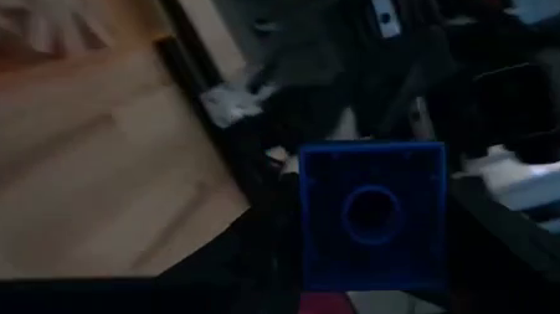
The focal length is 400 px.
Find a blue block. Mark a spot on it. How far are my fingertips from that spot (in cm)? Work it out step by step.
Where the fingertips would meet: at (370, 190), depth: about 11.0 cm
Blue block: at (373, 184), depth: about 8.8 cm
Forward = object depth - fingertip depth = 8.8 - 11.0 = -2.2 cm
Right of the fingertips: about -0.1 cm
Down from the fingertips: about -0.5 cm
Distance = sqrt(forward^2 + right^2 + down^2) = sqrt((-2.2)^2 + (-0.1)^2 + (-0.5)^2) = 2.3 cm
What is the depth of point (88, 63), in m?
0.396
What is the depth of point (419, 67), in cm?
22.2
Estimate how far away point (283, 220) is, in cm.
7.4
